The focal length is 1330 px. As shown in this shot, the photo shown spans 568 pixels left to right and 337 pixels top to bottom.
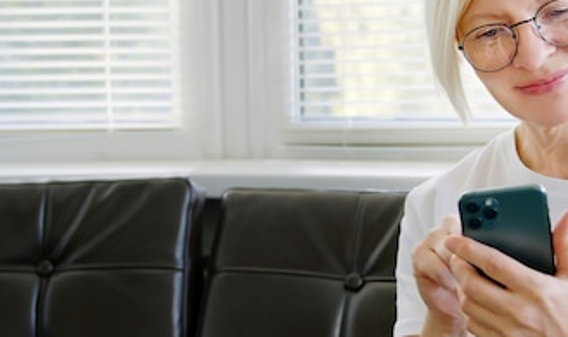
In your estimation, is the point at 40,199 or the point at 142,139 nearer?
the point at 40,199

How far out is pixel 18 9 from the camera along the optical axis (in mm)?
2924

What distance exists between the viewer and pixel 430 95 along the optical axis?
269 cm

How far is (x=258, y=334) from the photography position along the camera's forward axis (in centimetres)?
224

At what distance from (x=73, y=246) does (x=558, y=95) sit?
3.53ft

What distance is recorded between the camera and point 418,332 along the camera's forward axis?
5.77ft

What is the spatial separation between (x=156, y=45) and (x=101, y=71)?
139 millimetres

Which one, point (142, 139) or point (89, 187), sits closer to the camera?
point (89, 187)

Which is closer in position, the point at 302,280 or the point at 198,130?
the point at 302,280

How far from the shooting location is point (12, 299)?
7.80 feet

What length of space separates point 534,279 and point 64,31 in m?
1.79

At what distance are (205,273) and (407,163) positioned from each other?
1.68 ft

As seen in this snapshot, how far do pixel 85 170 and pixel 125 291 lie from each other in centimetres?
47

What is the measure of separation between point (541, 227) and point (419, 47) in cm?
137

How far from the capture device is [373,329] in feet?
7.05

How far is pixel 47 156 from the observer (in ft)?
9.68

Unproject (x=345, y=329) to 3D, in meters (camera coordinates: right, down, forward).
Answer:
(0.10, 0.26, 2.17)

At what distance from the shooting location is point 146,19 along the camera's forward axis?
288cm

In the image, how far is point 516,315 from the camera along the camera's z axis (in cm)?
134

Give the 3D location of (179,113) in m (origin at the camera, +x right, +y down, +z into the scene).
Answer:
(-0.23, -0.12, 2.88)

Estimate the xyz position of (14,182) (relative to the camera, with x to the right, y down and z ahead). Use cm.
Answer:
(-51, 3, 256)
